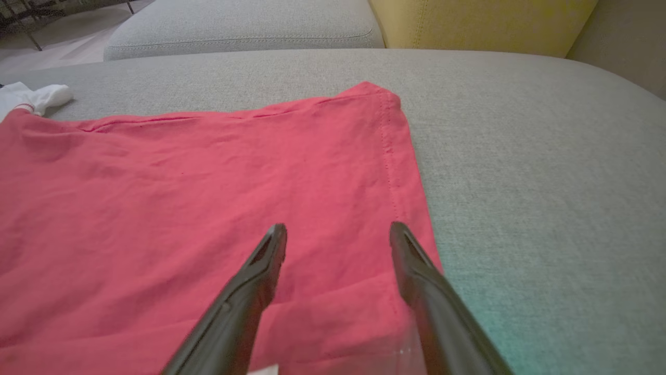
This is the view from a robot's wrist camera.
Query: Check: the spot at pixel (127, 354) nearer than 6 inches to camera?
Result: yes
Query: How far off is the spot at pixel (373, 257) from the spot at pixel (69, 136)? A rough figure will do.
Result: Somewhere around 8 inches.
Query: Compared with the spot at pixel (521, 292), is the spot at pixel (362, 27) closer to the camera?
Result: no
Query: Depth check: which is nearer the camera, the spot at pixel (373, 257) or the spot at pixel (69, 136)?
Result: The spot at pixel (373, 257).
